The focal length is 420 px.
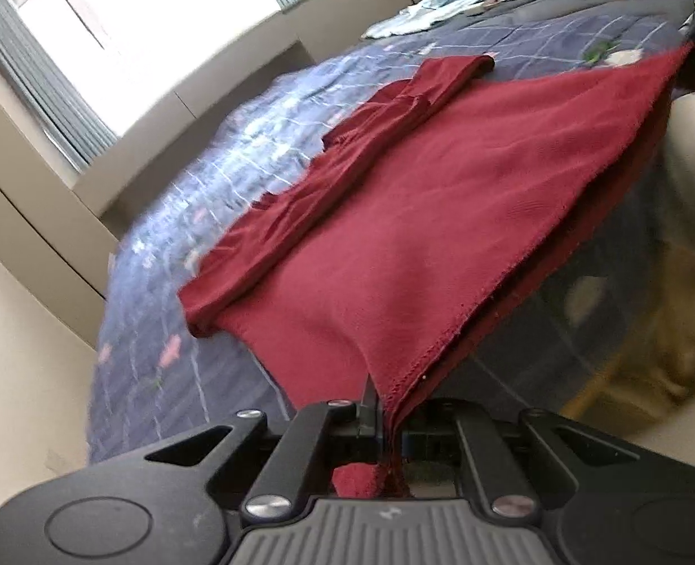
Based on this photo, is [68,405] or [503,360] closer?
[503,360]

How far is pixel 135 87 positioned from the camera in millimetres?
2193

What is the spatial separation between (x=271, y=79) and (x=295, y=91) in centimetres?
100.3

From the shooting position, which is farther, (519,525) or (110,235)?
(110,235)

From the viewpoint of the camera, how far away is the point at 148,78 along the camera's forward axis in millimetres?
2207

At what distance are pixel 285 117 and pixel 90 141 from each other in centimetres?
174.3

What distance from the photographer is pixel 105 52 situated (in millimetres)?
2035

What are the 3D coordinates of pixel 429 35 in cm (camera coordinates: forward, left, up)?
(102.9, -21.6, 70.5)

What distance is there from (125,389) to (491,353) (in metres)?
0.49

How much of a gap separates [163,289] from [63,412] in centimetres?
122.3

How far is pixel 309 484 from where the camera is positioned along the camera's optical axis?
71 millimetres

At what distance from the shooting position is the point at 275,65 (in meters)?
2.05

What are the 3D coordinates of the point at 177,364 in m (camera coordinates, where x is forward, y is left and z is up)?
(0.464, 0.204, -0.096)

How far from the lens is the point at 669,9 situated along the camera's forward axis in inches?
16.16

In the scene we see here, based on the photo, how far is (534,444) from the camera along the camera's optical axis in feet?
0.26

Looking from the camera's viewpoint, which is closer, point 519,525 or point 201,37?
point 519,525

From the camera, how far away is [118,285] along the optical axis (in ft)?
3.24
